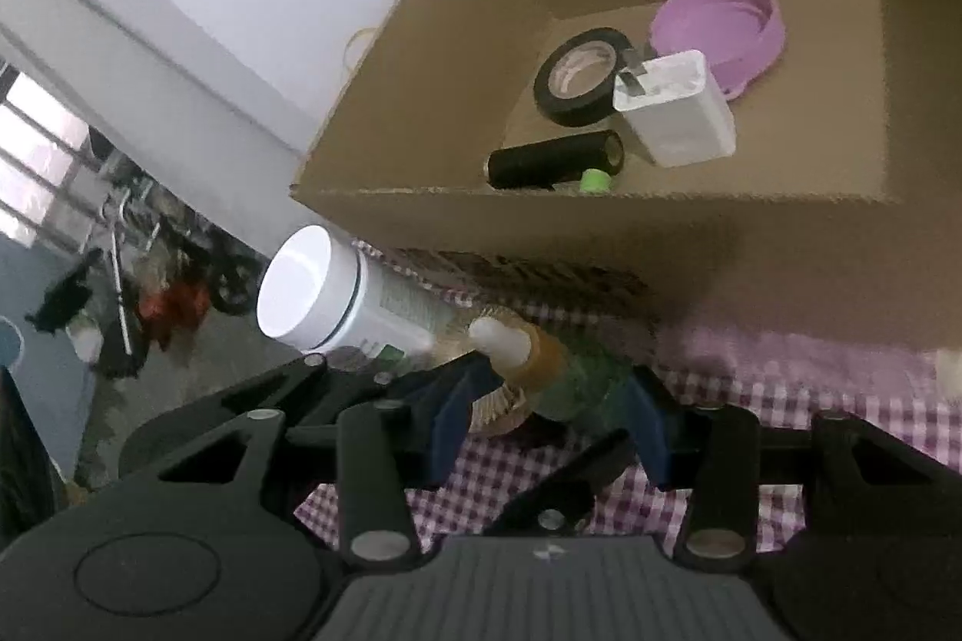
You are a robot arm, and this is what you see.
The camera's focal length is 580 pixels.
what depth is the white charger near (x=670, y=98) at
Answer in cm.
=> Around 23.0 cm
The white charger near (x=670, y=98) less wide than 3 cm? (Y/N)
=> N
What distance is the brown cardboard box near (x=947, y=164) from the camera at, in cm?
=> Around 19.5 cm
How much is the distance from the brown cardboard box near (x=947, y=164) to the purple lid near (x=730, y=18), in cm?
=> Around 14.2 cm
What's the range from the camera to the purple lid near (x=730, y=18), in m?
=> Around 0.284 m
